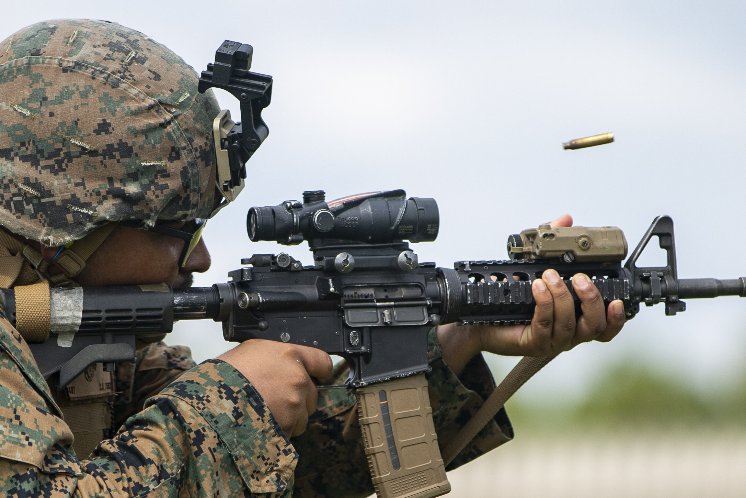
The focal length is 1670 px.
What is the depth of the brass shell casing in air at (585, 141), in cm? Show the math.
Edges: (562, 146), (613, 136)
Real span ≈ 28.2 cm
Span in pixels = √((613 − 562)² + (146 − 136)²) = 52 px
Distance = focal length × real span ÷ span in pixels = 1670 × 28.2 ÷ 52 = 905.7 cm
